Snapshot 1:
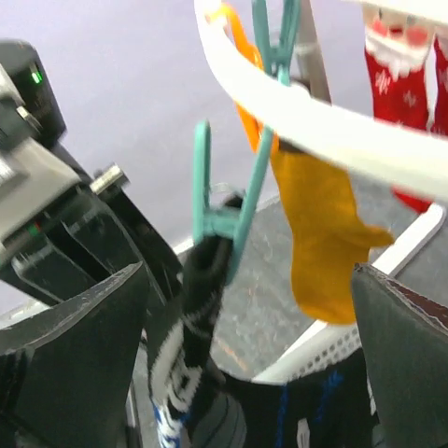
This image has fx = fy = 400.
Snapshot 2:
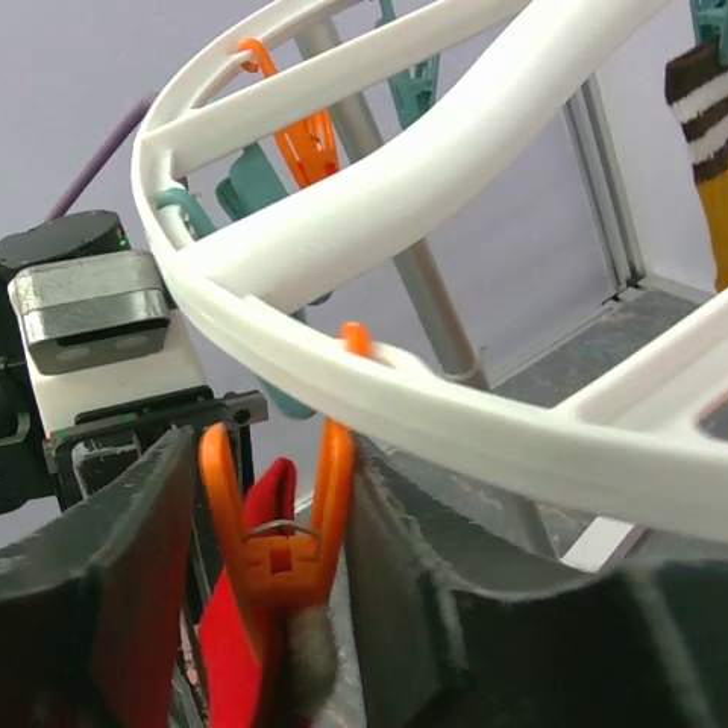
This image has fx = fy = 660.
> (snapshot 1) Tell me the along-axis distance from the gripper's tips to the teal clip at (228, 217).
About 1.1 centimeters.
